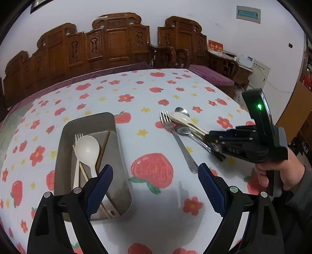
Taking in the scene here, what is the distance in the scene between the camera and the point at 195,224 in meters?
0.145

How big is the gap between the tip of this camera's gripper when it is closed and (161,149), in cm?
12.0

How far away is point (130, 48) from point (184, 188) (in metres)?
1.312

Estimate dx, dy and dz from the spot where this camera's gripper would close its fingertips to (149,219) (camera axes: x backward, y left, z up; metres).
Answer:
(-0.022, 0.010, -0.100)

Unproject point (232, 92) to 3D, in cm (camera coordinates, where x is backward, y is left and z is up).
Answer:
(-106.2, -83.1, 44.3)

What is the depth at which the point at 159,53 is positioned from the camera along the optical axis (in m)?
0.857

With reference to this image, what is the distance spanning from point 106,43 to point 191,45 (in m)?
1.006

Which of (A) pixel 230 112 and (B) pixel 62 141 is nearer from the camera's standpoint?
(B) pixel 62 141

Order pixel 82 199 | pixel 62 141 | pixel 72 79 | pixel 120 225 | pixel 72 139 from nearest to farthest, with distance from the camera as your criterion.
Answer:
pixel 82 199 → pixel 120 225 → pixel 62 141 → pixel 72 139 → pixel 72 79

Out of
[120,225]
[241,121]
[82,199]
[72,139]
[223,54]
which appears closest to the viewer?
[82,199]

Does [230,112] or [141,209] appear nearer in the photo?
[141,209]

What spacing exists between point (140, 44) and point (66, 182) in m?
1.338

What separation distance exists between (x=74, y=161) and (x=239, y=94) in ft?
6.355

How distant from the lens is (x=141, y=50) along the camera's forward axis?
106.0 cm

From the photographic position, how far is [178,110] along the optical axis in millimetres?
320

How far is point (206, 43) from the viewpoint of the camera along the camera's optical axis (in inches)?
46.85

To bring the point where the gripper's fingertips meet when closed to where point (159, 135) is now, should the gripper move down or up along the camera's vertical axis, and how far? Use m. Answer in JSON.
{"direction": "up", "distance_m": 0.029}

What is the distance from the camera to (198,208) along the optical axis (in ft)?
0.541

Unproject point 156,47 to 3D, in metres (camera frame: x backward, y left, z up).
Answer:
(-0.854, -0.008, 0.738)

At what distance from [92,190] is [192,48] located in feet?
5.445

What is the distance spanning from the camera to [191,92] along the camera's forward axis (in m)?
0.452

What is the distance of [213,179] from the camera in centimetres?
8.5

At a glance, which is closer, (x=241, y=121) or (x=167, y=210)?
(x=167, y=210)

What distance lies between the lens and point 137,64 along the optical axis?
1.084 meters

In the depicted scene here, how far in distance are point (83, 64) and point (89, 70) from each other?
0.342 feet

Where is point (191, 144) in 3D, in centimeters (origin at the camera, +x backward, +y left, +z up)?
(-26.3, -8.0, -2.8)

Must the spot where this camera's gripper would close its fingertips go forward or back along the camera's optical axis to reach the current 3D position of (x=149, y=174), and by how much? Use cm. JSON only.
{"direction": "forward", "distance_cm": 7.9}
